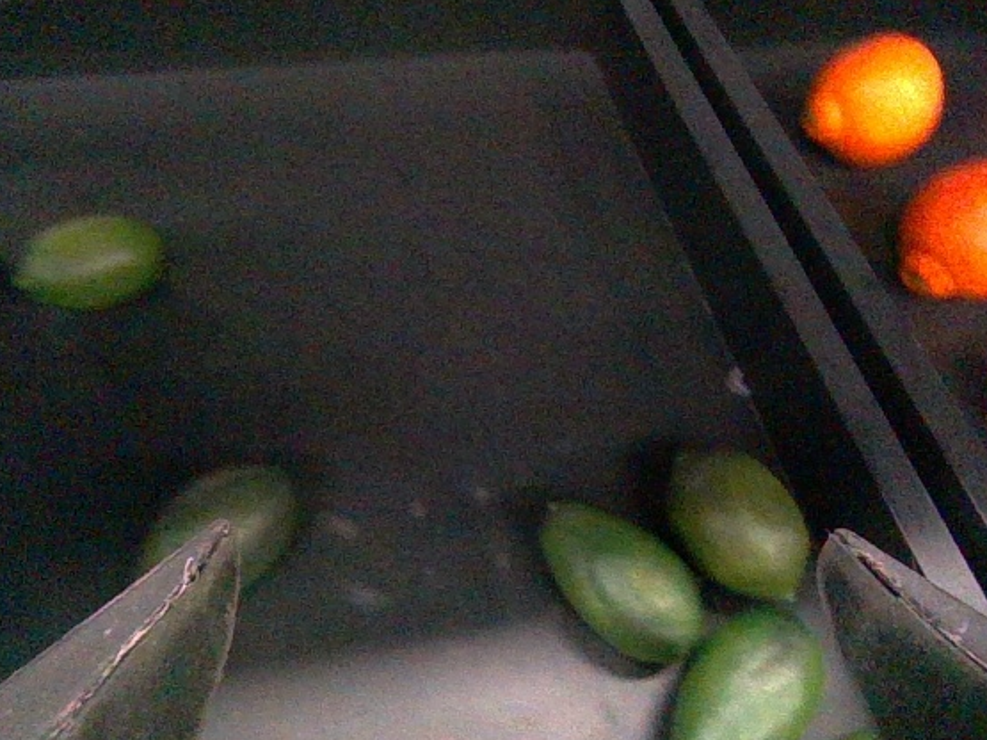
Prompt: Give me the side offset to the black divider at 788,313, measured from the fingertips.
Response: 6.9 inches right

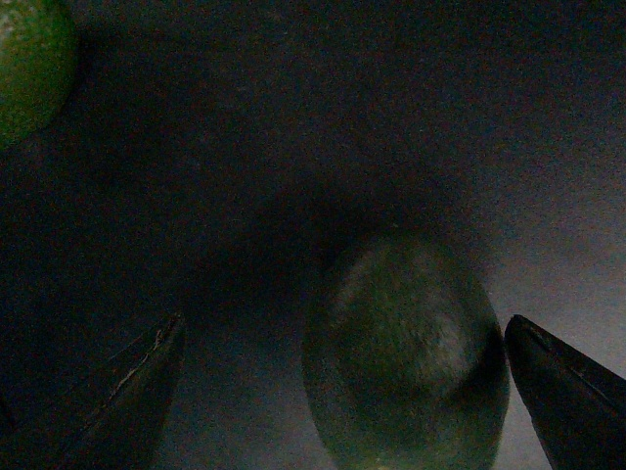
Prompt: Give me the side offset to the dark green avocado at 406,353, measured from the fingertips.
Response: 0.5 inches right

